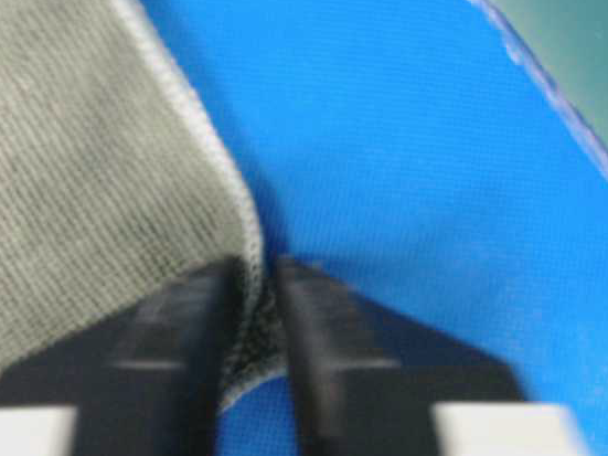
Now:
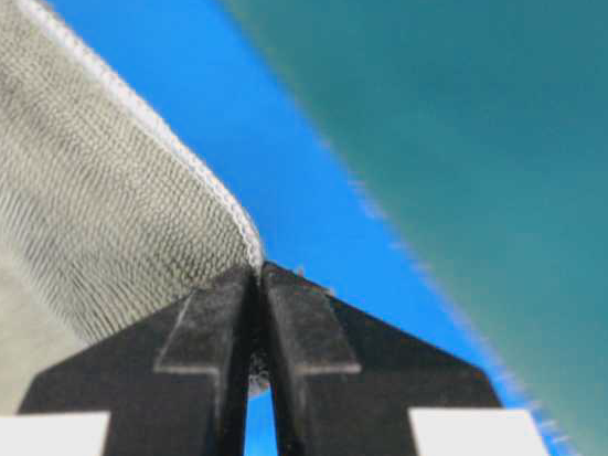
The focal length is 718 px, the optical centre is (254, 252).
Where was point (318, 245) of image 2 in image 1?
[382, 107]
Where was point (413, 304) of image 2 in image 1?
[565, 211]
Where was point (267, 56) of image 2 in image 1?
out of view
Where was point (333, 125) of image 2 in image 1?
out of view
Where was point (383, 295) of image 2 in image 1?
[507, 197]
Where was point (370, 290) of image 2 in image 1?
[482, 189]
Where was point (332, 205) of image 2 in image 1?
[409, 27]
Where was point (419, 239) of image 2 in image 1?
[584, 84]
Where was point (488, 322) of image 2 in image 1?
out of view
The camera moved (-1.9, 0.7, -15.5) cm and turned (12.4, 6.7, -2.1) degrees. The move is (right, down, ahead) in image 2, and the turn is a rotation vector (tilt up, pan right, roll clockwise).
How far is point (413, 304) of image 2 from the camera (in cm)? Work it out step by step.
Match in image 1: (565, 211)
Lens distortion: small
Corrected for the turn = (565, 211) rotated by (-12.4, -6.7, 2.1) degrees = (471, 376)
Shift in y = 376 - 304 = 72 px
Pixels from centre = 376 - 252 = 124 px
Depth = (focal length * move down - pixels from centre * move ahead) / shift = (718 * 0.7 - 124 * (-15.5)) / 72 = (502.6 - (-1922)) / 72 = 2424.6 / 72 = 33.7 cm
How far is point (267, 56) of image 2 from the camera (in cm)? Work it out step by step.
Match in image 1: out of view, so can't triangulate
Depth by eye ~ 35.9 cm
